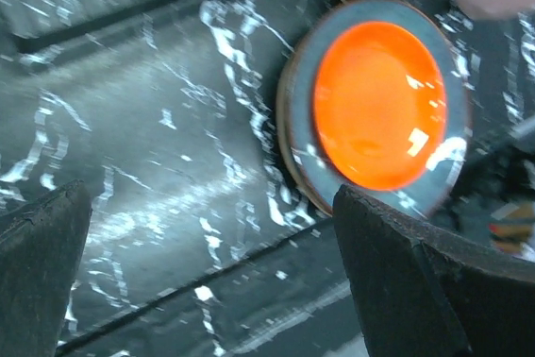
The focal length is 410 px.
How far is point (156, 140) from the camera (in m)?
0.326
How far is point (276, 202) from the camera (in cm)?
36.7
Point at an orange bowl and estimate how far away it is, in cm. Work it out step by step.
Position in the image: (378, 90)
Edges: (380, 22), (380, 190)
Size in the image = 190 − 22 = 168 px
Physical size ≈ 15.2 cm
Distance from the camera = focal length × physical size ÷ size in the image = 410 × 15.2 ÷ 168 = 37.1 cm
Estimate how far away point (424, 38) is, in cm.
38.9
